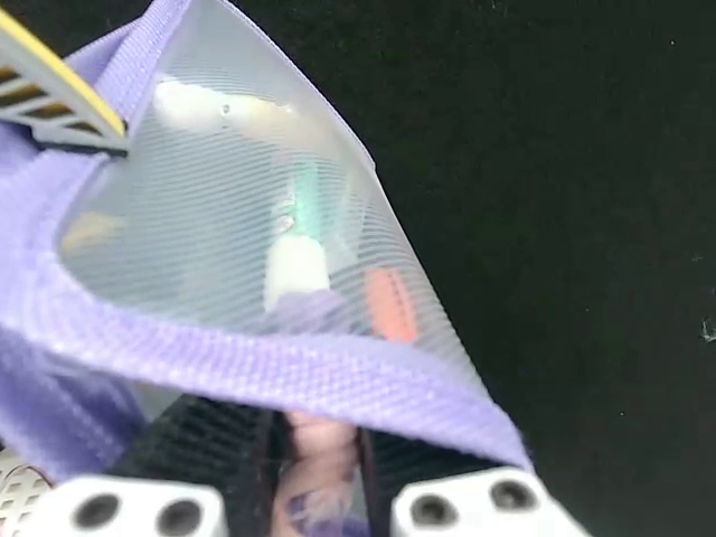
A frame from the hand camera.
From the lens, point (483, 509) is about 2.9 in away.
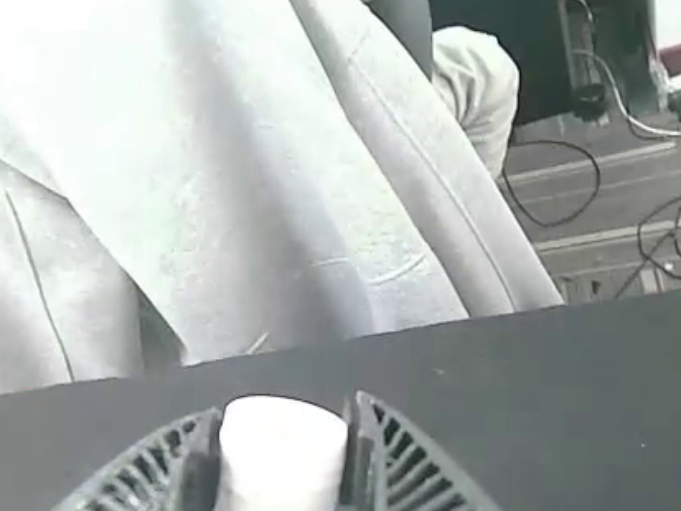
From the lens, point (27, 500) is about 21.4 in away.
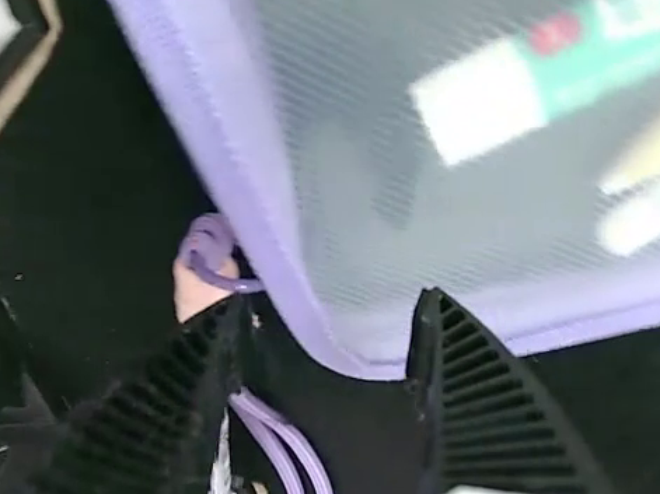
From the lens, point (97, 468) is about 3.4 in away.
